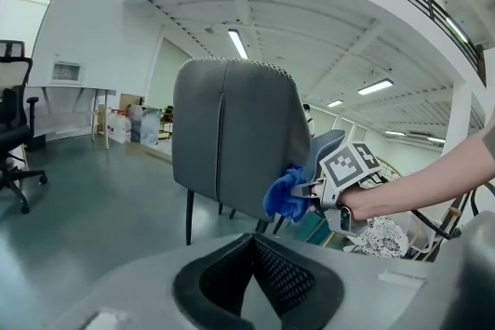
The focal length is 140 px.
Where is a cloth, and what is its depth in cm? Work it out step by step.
Position in the image: (279, 201)
Endpoints: (275, 181), (305, 212)
Size in the image = sqrt((305 - 275)^2 + (212 - 181)^2) = 43 px
Real size: about 10.4 cm
Distance from the camera = focal length * real size / size in the image = 140 * 10.4 / 43 = 33.9 cm
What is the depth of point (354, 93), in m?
3.401
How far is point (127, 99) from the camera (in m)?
2.148
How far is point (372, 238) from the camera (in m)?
0.387
